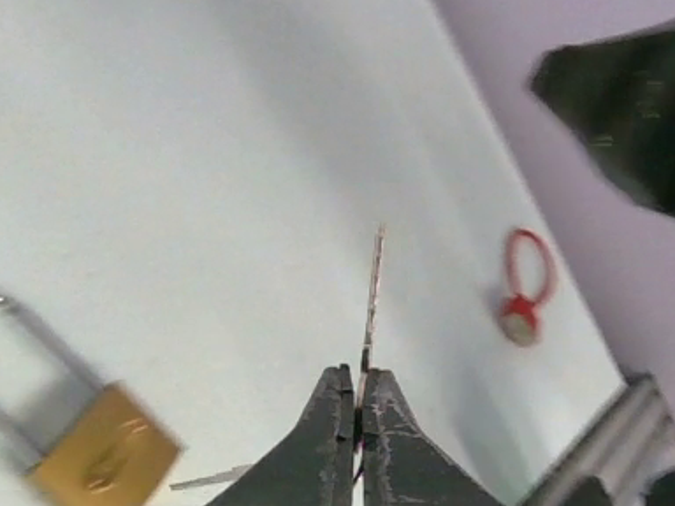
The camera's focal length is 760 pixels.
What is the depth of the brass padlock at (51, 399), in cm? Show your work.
Physical size ≈ 4.5 cm
Edge pixels: (10, 440), (85, 366)
Size in the image = √((85 - 10)² + (440 - 366)²) = 105 px
Depth = focal length · physical size / size in the image = 760 · 4.5 / 105 = 32.6 cm
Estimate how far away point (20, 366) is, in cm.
31.8
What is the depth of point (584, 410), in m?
0.664
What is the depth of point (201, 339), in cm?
39.2
